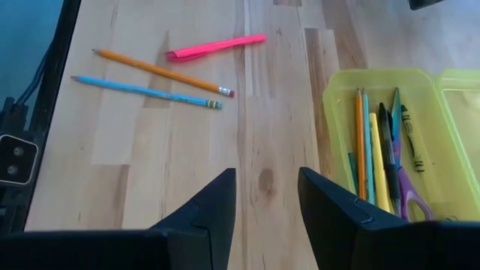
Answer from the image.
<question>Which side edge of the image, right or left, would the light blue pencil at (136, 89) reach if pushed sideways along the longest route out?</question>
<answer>right</answer>
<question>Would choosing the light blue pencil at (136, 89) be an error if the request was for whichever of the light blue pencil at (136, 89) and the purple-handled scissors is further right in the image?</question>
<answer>yes</answer>
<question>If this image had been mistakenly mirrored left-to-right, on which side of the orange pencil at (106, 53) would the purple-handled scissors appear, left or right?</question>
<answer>left</answer>
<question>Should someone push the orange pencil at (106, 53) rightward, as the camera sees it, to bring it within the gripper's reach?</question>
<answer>yes</answer>
